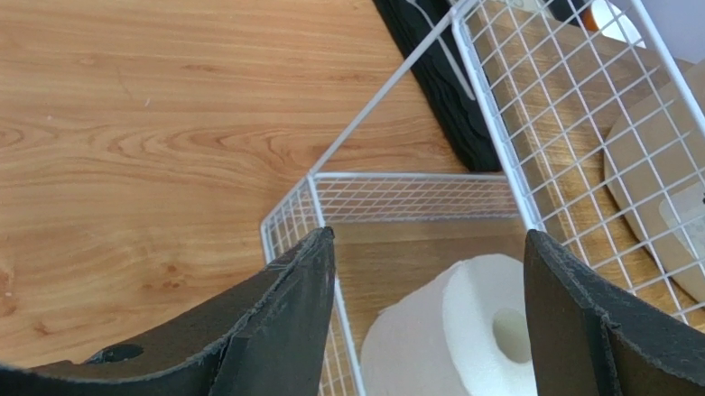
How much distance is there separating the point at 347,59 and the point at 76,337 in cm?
34.3

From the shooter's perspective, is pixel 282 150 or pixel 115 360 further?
pixel 282 150

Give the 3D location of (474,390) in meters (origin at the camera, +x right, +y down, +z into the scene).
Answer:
(0.070, 0.109, 0.332)

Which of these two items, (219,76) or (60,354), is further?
(219,76)

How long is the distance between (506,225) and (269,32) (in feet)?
0.968

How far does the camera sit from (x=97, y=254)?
0.385 meters

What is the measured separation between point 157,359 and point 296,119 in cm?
44.7

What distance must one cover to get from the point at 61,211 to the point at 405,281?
0.252 metres

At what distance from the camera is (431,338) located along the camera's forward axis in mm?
354

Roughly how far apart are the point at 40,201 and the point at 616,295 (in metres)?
0.369

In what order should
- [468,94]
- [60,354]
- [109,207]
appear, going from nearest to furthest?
[60,354]
[109,207]
[468,94]

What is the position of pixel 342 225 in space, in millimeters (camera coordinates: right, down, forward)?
(-6, 22, 484)

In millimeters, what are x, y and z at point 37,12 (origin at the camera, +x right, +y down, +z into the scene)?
(-220, -132, 438)

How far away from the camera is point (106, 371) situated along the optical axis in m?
0.066

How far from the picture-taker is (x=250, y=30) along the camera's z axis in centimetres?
53.2

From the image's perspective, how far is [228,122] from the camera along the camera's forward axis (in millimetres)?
475

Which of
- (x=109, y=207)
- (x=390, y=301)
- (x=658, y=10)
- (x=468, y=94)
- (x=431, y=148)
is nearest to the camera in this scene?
(x=109, y=207)

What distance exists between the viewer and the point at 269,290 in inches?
4.04

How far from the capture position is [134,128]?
434mm

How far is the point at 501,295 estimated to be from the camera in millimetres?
364

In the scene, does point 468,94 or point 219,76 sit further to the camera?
point 468,94

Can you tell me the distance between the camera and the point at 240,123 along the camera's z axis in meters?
0.481
